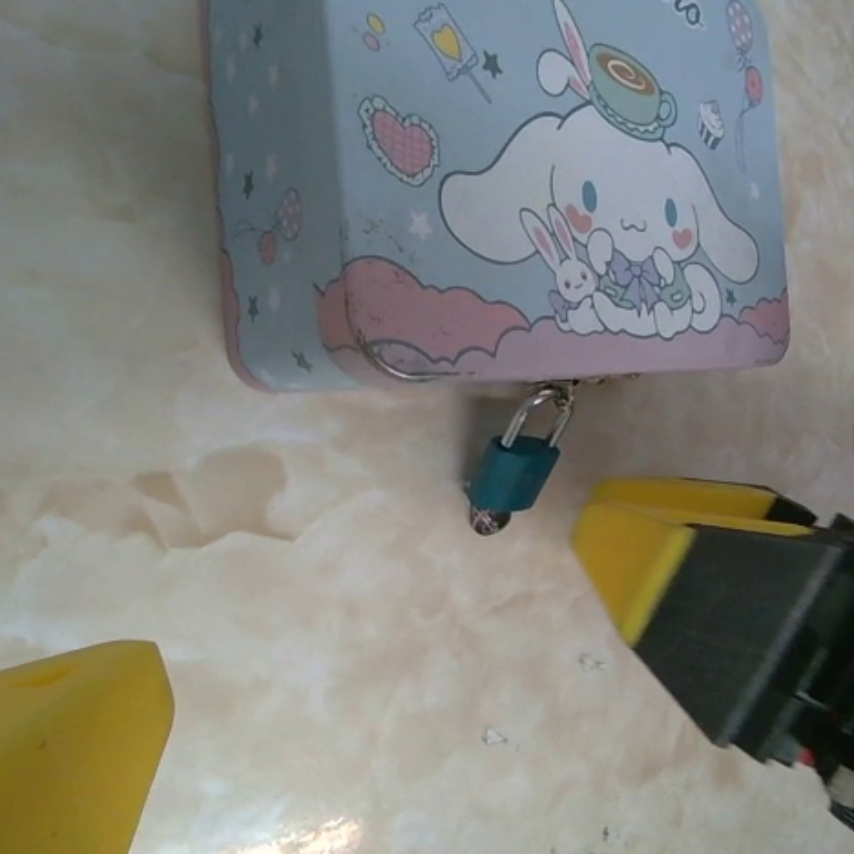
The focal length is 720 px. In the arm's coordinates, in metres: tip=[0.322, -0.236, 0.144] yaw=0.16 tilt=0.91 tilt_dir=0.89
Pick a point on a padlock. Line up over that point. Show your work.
Padlock: pixel (517, 462)
Going straight down, the gripper lands at: (185, 585)
Gap right in the picture ≈ 0.093 m
Gap up in the picture ≈ 0.035 m
Picture right, in the arm's axes = (cos(yaw), sin(yaw)) = (cos(0.16), sin(0.16)) = (0.987, 0.159)
Picture up, in the arm's axes = (-sin(yaw), cos(yaw)) = (-0.159, 0.987)
Move = gap right × picture right + gap up × picture up = 0.093 × (0.987, 0.159) + 0.035 × (-0.159, 0.987) = (0.086, 0.049) m
New position = tip + move = (0.322, -0.236) + (0.086, 0.049) = (0.408, -0.187) m
Length of the move = √(0.086² + 0.049²) = 0.099 m
Lined up to begin with (within 0.02 m)? 0.099 ≥ 0.02, so no
